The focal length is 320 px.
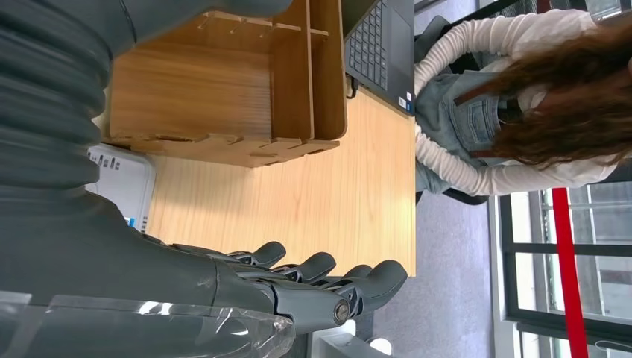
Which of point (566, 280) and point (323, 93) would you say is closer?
point (323, 93)

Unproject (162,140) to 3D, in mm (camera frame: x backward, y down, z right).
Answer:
(-247, -33, -118)

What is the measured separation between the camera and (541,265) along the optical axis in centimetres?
309.1

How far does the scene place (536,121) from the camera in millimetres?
703

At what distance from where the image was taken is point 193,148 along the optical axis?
10.73 inches

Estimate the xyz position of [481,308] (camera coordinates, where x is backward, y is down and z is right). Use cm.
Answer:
(-275.9, 108.9, 144.3)

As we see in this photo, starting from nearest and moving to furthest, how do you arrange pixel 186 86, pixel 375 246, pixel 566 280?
pixel 186 86
pixel 375 246
pixel 566 280

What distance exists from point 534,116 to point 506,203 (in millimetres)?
2841

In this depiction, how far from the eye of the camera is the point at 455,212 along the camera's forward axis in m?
2.588

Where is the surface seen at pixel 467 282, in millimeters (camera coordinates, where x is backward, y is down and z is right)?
(-2609, 815, 1246)

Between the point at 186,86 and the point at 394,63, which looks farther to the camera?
the point at 394,63

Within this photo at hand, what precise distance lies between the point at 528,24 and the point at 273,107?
2.380 ft

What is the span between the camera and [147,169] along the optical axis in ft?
0.864

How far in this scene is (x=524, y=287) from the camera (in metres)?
3.044

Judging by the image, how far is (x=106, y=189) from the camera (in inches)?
9.33

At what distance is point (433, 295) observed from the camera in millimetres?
2193

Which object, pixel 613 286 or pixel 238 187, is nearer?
pixel 238 187

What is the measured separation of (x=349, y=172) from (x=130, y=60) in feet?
1.053

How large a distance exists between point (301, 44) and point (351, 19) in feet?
0.477

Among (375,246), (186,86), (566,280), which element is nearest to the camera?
(186,86)

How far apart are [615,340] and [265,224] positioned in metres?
3.254

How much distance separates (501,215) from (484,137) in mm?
2776

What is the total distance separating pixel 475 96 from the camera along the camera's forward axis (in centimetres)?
79.4
